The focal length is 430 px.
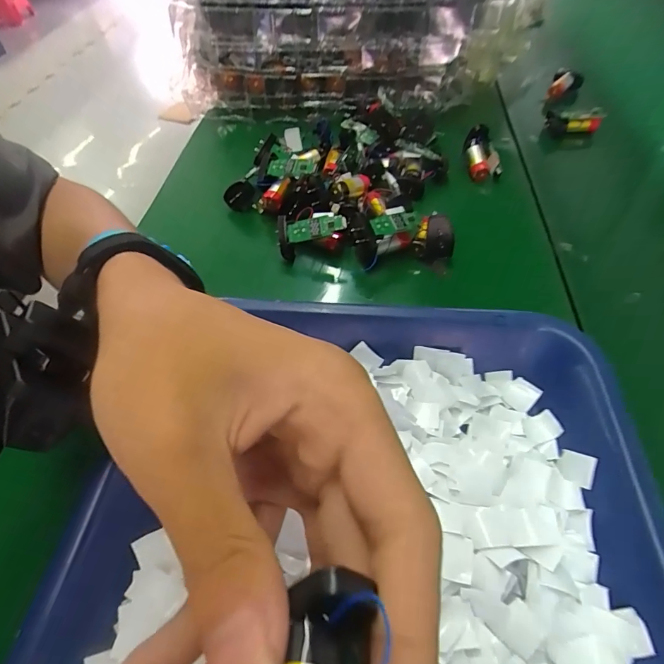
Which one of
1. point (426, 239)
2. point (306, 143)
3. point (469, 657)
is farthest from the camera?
point (306, 143)

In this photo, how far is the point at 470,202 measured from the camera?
0.40 m

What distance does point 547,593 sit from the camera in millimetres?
173

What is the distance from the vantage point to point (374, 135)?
0.40 m

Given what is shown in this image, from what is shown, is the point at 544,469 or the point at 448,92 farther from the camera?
the point at 448,92

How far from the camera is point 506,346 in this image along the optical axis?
250 mm

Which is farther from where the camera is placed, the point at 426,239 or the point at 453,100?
the point at 453,100

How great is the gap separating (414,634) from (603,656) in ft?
0.43

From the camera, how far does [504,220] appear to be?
0.41 m

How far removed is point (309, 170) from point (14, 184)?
0.19 m

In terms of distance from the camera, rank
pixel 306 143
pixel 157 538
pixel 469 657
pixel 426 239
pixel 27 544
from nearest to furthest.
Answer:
1. pixel 469 657
2. pixel 157 538
3. pixel 27 544
4. pixel 426 239
5. pixel 306 143

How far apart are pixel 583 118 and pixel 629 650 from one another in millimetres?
452

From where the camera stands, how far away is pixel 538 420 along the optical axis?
234mm

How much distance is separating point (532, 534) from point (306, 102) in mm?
435

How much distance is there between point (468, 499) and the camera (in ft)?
0.65

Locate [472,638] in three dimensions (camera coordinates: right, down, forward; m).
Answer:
(0.056, 0.121, 0.168)

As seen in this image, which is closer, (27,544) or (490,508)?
(490,508)

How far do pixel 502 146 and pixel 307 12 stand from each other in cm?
22.8

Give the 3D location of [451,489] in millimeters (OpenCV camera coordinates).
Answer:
(56, 74, 200)

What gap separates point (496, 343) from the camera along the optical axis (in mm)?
251

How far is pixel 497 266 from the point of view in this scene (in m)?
0.47

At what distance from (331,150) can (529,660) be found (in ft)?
1.25

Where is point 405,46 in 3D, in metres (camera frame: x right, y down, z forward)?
(0.072, -0.282, 0.419)
